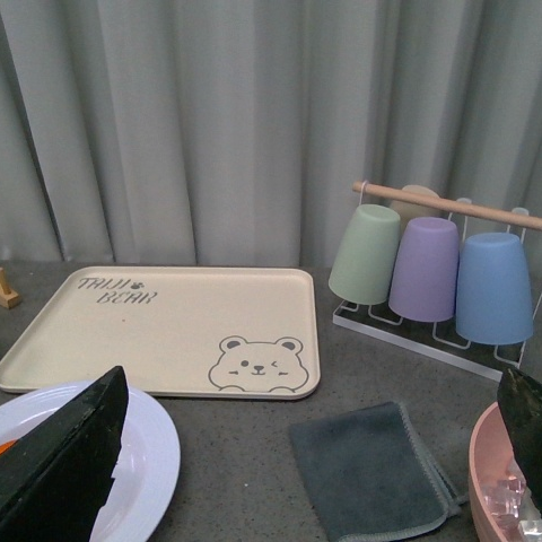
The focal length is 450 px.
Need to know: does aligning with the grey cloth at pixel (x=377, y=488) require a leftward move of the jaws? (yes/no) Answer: no
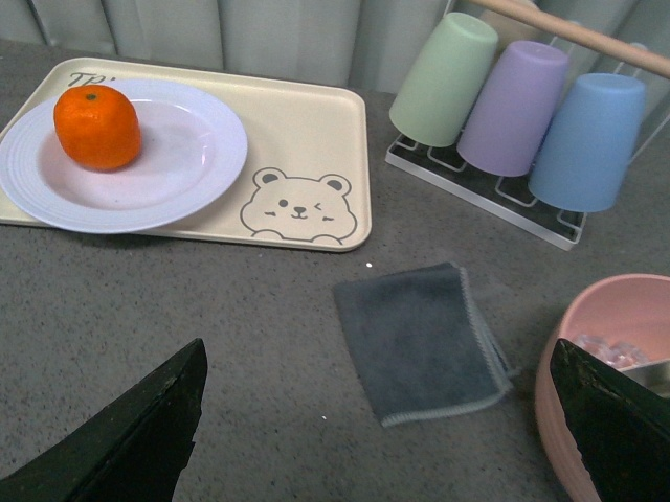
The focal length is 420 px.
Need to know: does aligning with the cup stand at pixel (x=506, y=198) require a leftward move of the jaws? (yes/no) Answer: no
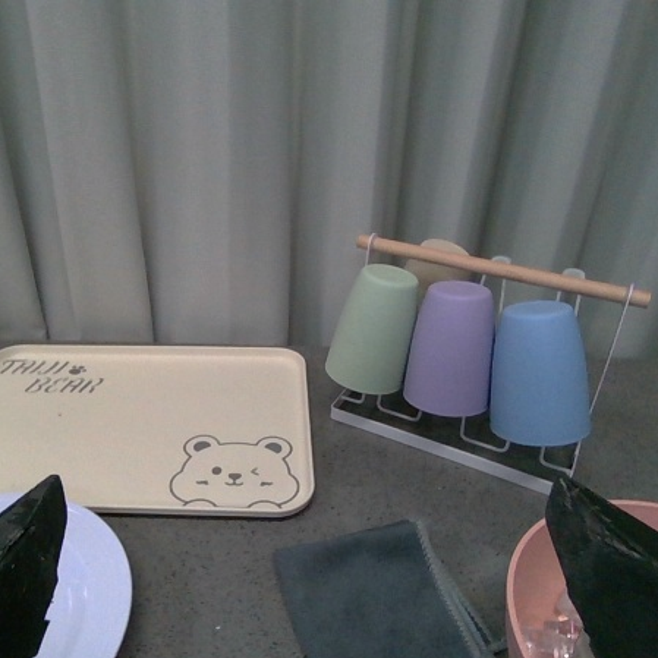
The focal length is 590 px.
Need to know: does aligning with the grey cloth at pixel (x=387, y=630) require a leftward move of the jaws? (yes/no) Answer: no
